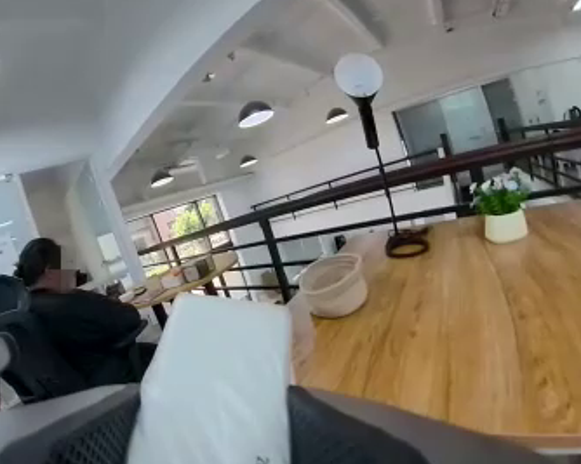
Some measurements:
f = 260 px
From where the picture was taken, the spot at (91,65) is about 8.1 ft away.
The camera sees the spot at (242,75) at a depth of 15.8 ft.
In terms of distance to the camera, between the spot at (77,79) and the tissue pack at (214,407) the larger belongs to the spot at (77,79).
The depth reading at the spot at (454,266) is 2.4 ft.
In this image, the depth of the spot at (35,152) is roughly 7.0 ft.
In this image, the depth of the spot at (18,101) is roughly 6.5 ft.
